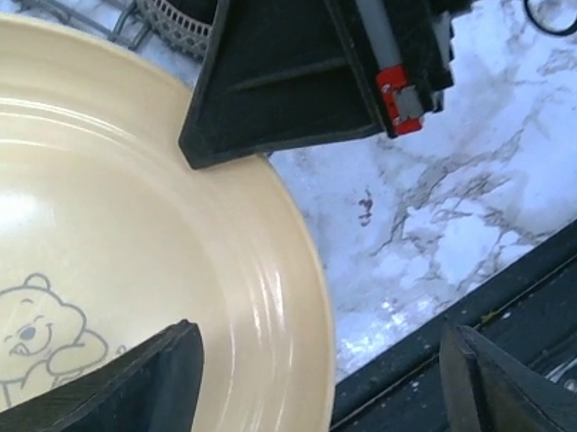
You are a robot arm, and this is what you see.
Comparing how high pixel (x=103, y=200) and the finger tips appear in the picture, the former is higher.
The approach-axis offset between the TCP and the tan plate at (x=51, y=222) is 6.0 cm.
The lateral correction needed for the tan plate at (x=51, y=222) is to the left.
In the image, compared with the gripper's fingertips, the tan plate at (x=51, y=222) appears higher.
